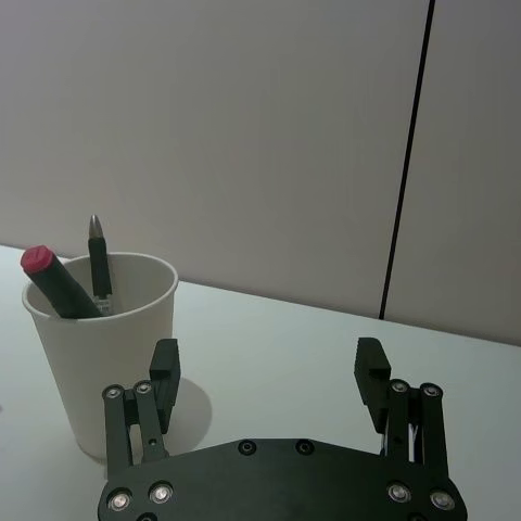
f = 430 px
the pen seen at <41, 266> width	0.6 inches
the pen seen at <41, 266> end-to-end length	1.8 inches
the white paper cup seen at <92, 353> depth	8.8 inches
